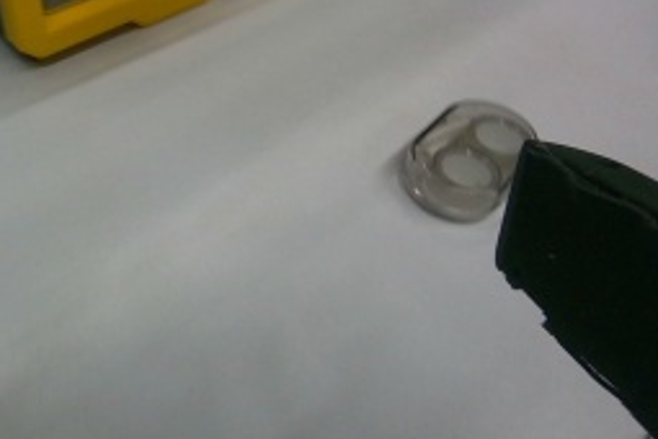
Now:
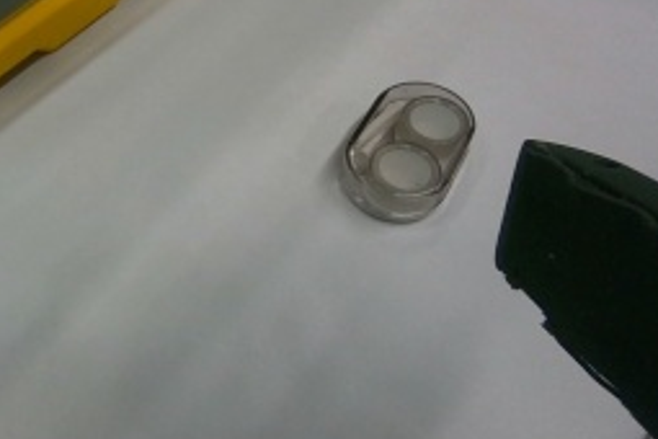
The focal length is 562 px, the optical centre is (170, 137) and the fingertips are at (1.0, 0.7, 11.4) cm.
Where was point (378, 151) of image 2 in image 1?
[441, 153]
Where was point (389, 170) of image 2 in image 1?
[451, 172]
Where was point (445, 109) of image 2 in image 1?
[510, 130]
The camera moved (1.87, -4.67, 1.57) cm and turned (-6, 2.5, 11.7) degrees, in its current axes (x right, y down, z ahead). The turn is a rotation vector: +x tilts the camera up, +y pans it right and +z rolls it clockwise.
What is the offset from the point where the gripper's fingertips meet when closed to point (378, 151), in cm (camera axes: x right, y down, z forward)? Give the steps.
In image 1: (441, 153)
Lens distortion: small
With the camera's turn undone = (441, 153) rotated by (6, -2.5, -11.7) degrees = (405, 42)
Parallax in y = 42 − 151 = -109 px
Pixels from centre = 42 − 137 = -95 px
Depth = (focal length × move down − pixels from centre × move ahead) / parallax = (562 × (-4.67) − (-95) × 1.57) / (-109) = (-2624.54 − (-149.15)) / (-109) = -2475.39 / (-109) = 22.7 cm
Right of the camera = (x − centre x) × depth / focal length = (378 − 170) × 22.7 / 562 = 8.4 cm
Down from the camera = (y − centre y) × depth / focal length = (151 − 137) × 22.7 / 562 = 0.6 cm
From the fingertips = (right, down, depth) − fingertips = (8.4, 0.6, 22.7) − (1.0, 0.7, 11.4) = (7.4, -0.1, 11.3) cm
Would closing now pinch that exact spot? no
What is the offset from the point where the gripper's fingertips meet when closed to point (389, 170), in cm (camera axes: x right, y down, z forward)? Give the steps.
In image 1: (451, 172)
Lens distortion: small
With the camera's turn undone = (451, 172) rotated by (6, -2.5, -11.7) degrees = (418, 59)
Parallax in y = 59 − 170 = -111 px
Pixels from centre = 59 − 137 = -78 px
Depth = (focal length × move down − pixels from centre × move ahead) / parallax = (562 × (-4.67) − (-78) × 1.57) / (-111) = (-2624.54 − (-122.46)) / (-111) = -2502.08 / (-111) = 22.5 cm
Right of the camera = (x − centre x) × depth / focal length = (389 − 170) × 22.5 / 562 = 8.8 cm
Down from the camera = (y − centre y) × depth / focal length = (170 − 137) × 22.5 / 562 = 1.3 cm
From the fingertips = (right, down, depth) − fingertips = (8.8, 1.3, 22.5) − (1.0, 0.7, 11.4) = (7.8, 0.6, 11.1) cm
Would closing now pinch that exact spot? no
